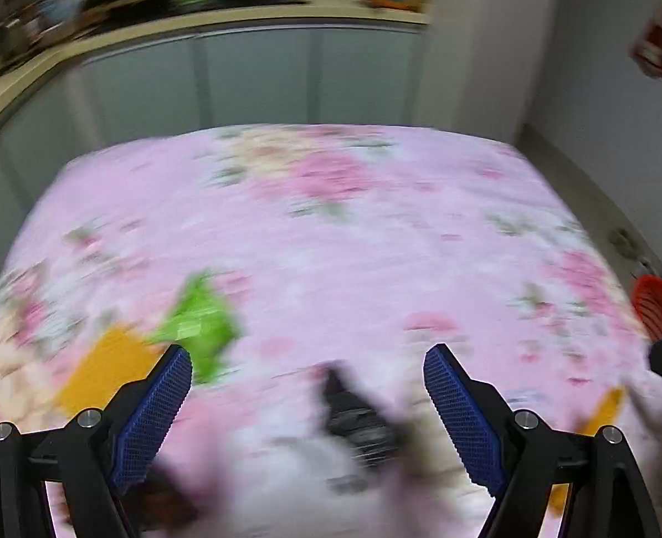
How far does the camera sit from the spot at pixel (182, 214)? Reply in plain English.
It's roughly 11.4 in from the lens.

Is the camera more than 3 in away from the spot at pixel (335, 526)? Yes or no?
Yes

closer one? the spot at pixel (111, 435) / the spot at pixel (504, 376)
Reply in plain English.
The spot at pixel (111, 435).

What is the Euclidean distance between the spot at pixel (348, 488) and the spot at pixel (182, 214)? Reply in plain English.
Close to 10.3 in.

